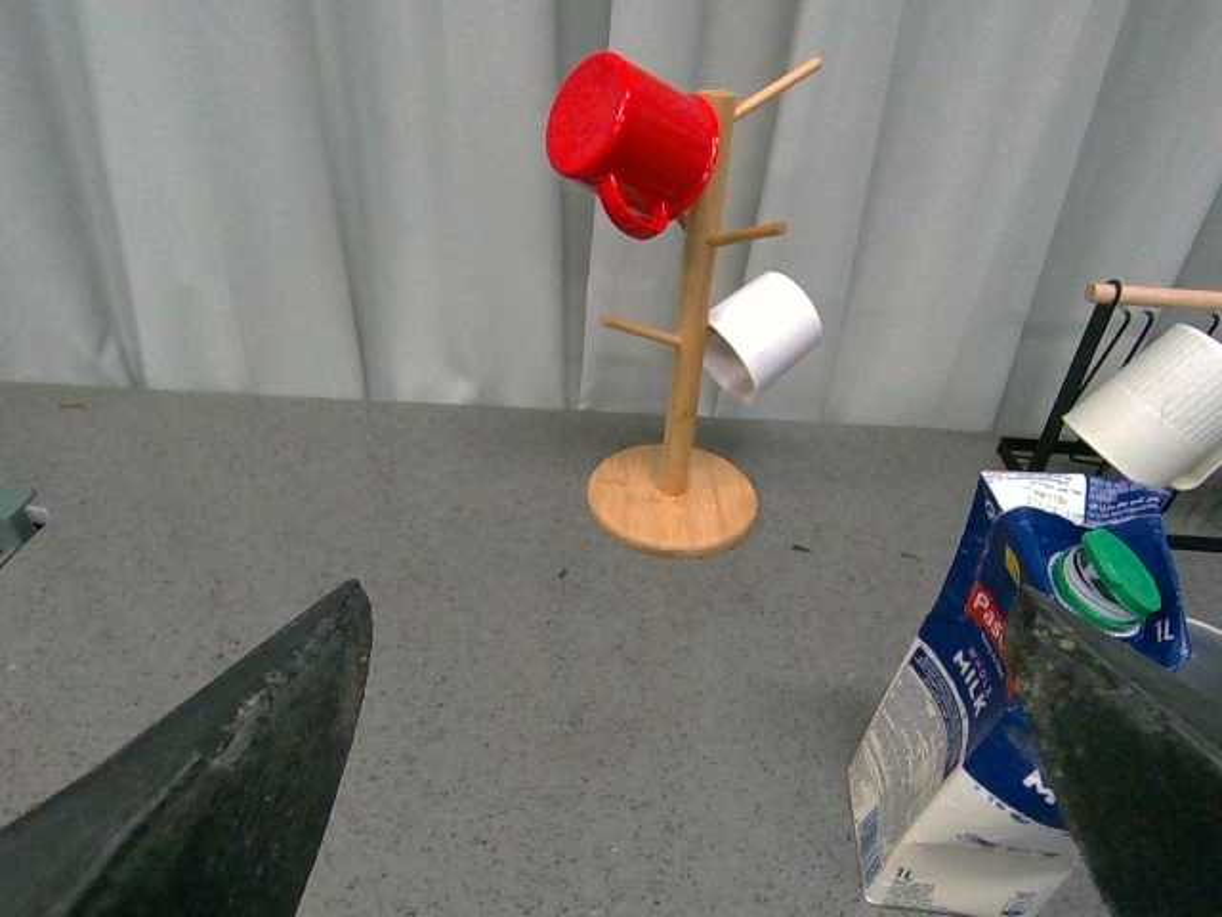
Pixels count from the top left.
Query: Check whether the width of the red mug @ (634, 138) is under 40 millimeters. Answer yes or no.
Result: No
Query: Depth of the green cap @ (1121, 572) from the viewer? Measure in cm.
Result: 24.2
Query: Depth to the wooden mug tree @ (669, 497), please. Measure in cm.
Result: 57.8
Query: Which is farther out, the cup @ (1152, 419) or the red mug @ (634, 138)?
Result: cup
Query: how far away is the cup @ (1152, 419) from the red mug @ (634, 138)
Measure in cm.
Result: 39.9
